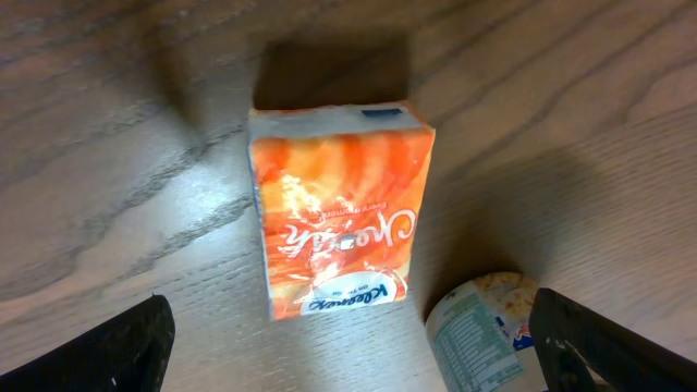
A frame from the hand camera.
From where this photo was taken, how far away is the orange plastic-wrapped packet at (340,157)? Answer in a sentence.
Seen from the camera, the orange plastic-wrapped packet at (340,157) lies at a depth of 93 millimetres.
Figure out the length of the orange plastic-wrapped packet at (340,157). Answer in a sentence.
The length of the orange plastic-wrapped packet at (340,157) is about 68 millimetres.
Would a 100 millimetres slot accommodate the orange plastic-wrapped packet at (340,157) widthwise? Write 1 for yes and 0 for no.
1
